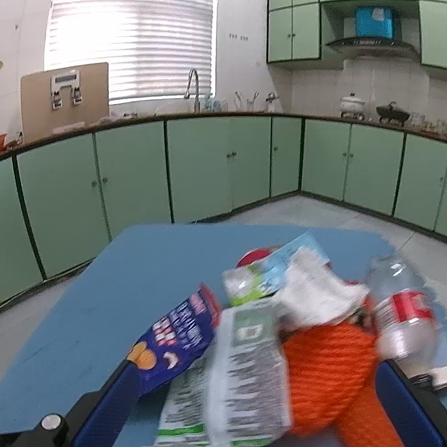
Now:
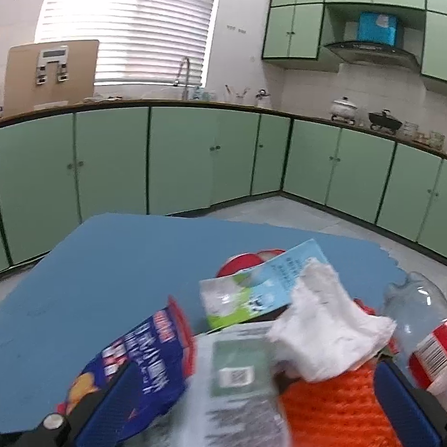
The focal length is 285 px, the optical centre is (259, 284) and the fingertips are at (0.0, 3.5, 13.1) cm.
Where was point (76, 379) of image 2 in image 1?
[132, 347]
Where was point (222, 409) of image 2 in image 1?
[240, 353]
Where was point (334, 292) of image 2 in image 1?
[321, 270]
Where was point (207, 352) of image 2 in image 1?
[229, 318]
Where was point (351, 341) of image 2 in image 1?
[332, 303]
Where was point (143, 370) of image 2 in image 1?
[183, 335]
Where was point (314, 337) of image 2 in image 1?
[303, 300]
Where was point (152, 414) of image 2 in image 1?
[190, 360]
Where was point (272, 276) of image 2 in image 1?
[277, 264]
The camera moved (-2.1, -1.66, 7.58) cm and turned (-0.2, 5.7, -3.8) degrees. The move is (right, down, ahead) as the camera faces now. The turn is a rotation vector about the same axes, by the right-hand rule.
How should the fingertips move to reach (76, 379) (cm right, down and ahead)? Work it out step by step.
In image 1: (132, 347)
Lens distortion: too large to triangulate
Depth by eye ≈ 17.3 cm
Right of the camera ≈ -13.8 cm
Down from the camera ≈ 7.2 cm
Offset = (right, down, depth) − fingertips = (-13.8, 7.2, 17.3) − (0.0, 3.5, 13.1) = (-13.8, 3.7, 4.2) cm
If I closed now, would that point be between the fingertips? no
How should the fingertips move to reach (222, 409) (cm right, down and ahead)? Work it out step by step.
In image 1: (240, 353)
Lens distortion: too large to triangulate
Depth by eye ≈ 14.7 cm
Right of the camera ≈ -2.1 cm
Down from the camera ≈ 6.9 cm
Offset = (right, down, depth) − fingertips = (-2.1, 6.9, 14.7) − (0.0, 3.5, 13.1) = (-2.1, 3.4, 1.6) cm
If I closed now, would that point be between the fingertips? no
